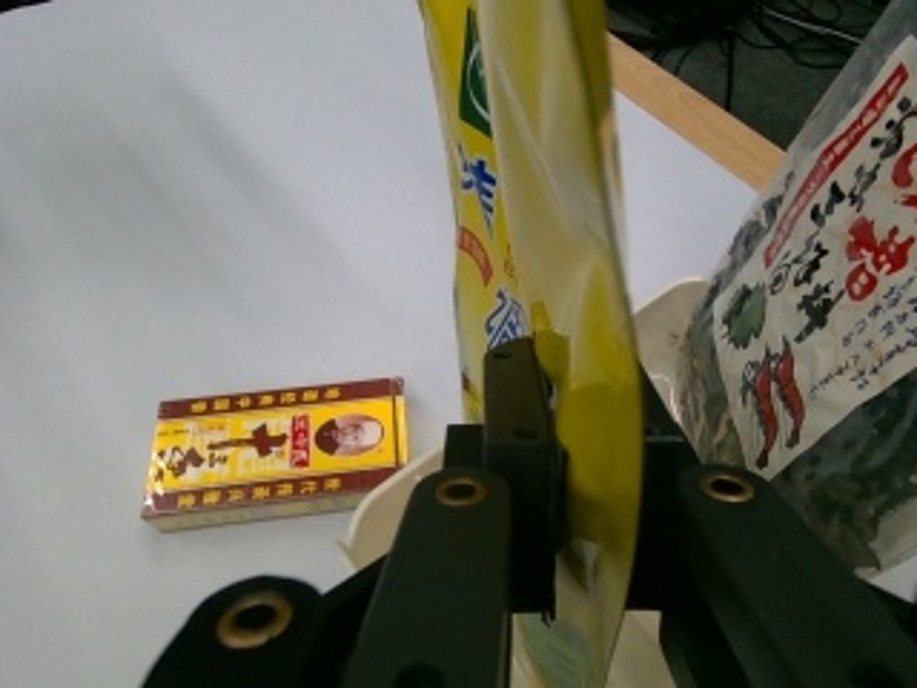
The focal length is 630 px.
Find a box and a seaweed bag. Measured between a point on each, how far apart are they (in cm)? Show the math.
Box: at (276, 451), depth ≈ 29.3 cm
Seaweed bag: at (895, 359), depth ≈ 16.7 cm
Difference across the image ≈ 21.7 cm
Depth difference = 29.3 - 16.7 = 12.6 cm
Distance = √(difference across the image² + depth difference²) = √(21.7² + 12.6²) = 25.1 cm
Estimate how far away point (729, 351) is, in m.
0.248
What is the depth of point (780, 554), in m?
0.060
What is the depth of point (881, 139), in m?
0.192
